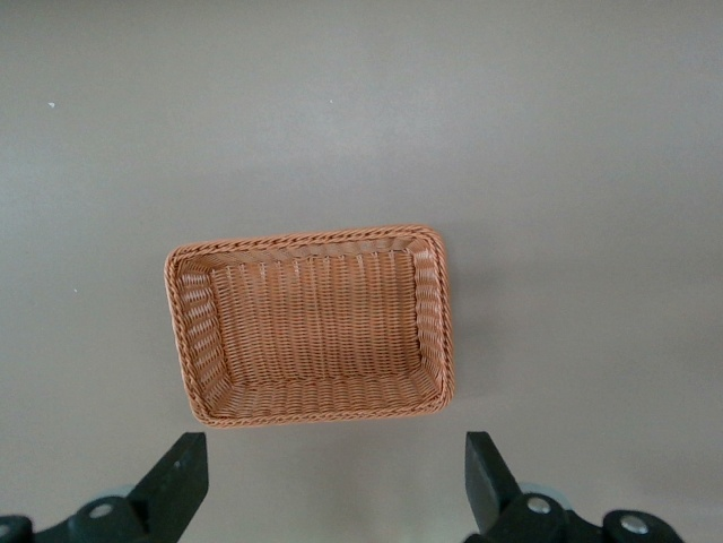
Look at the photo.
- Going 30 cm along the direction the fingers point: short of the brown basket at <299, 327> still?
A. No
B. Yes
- B. Yes
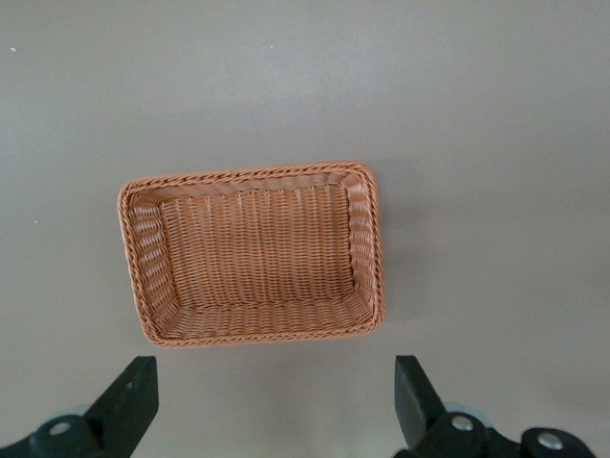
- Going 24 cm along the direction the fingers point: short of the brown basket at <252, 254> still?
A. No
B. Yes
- B. Yes
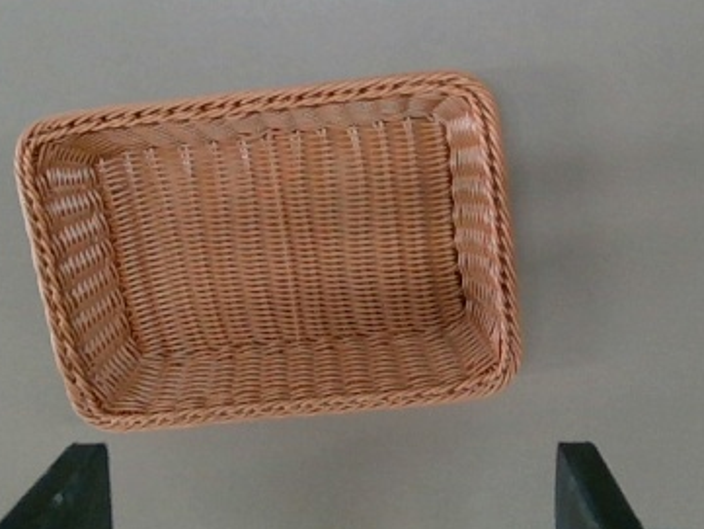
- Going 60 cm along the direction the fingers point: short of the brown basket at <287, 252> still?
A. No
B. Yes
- A. No
